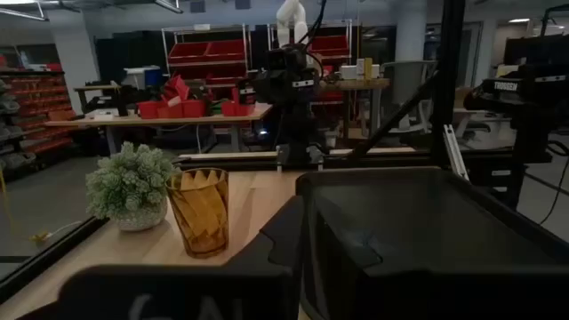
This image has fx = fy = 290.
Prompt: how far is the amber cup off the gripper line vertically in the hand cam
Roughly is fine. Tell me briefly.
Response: Jog 174 millimeters down.

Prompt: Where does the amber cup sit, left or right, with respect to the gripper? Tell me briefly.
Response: Looks like left.

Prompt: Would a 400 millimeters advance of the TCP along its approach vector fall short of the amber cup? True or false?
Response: False.

